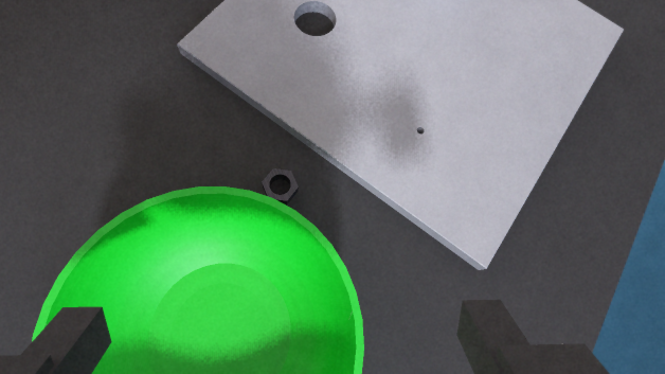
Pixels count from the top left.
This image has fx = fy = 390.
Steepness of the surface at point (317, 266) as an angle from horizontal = 65°
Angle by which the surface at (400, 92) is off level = 0°
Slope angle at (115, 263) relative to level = 64°
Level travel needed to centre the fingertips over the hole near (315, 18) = 6.4 inches
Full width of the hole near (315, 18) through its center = 1.0 inches
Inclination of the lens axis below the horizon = 72°
